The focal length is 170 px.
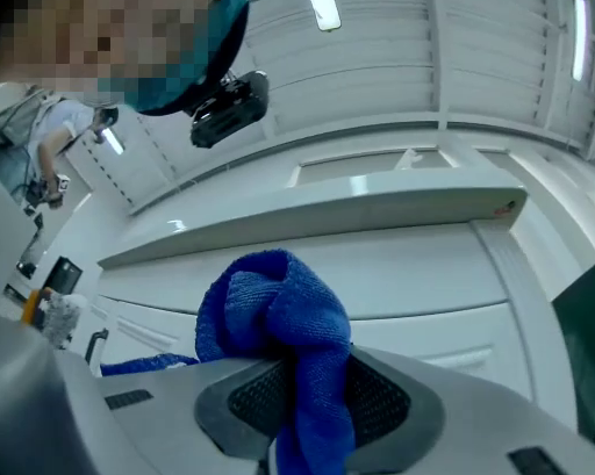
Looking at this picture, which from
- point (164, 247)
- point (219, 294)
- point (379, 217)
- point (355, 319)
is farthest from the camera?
point (164, 247)

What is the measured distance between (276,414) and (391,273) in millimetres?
134

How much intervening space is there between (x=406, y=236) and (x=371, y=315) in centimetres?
9.1

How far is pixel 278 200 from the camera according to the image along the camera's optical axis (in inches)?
7.61

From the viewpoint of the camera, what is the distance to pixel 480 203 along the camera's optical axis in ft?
0.41

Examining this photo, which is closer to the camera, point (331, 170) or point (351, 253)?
point (351, 253)

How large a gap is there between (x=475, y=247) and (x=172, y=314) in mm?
350

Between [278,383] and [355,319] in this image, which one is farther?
[355,319]

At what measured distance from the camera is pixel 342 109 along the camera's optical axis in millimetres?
1729

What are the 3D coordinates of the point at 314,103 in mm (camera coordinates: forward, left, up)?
(1743, -144, 1502)

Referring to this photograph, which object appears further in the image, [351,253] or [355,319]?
[351,253]

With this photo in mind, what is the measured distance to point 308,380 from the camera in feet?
0.24

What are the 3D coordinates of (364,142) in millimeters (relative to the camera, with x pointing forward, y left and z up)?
(1762, -709, 1081)

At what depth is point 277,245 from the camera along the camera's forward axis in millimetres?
209

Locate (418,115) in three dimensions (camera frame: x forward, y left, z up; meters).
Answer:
(1.495, -1.286, 1.417)

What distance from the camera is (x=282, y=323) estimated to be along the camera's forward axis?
7.5 centimetres

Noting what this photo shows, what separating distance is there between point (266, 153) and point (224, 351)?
2452 millimetres

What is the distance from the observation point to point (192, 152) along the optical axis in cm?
233.5

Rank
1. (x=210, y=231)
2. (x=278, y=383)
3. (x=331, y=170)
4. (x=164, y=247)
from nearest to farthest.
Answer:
(x=278, y=383) < (x=210, y=231) < (x=164, y=247) < (x=331, y=170)

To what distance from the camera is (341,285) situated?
0.15 m

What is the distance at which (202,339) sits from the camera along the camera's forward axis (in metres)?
0.08

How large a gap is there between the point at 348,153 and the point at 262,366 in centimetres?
193.4

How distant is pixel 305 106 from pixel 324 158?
696 millimetres
